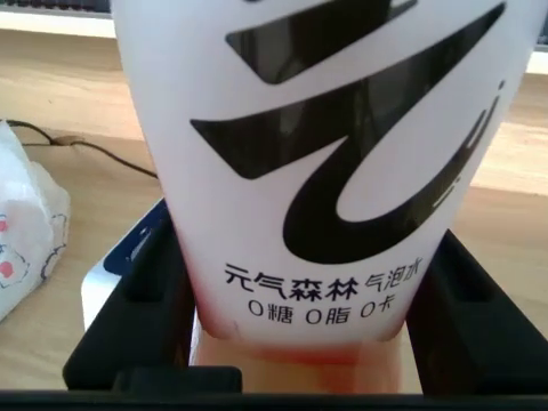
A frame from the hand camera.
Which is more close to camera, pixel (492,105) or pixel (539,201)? Pixel (492,105).
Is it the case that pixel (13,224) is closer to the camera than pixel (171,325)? No.
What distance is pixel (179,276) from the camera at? Estimated at 0.089 metres.
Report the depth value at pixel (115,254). Approximately 0.239 metres.
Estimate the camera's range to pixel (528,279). 0.345 metres.
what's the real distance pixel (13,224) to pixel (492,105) My estimate is 0.314 metres.
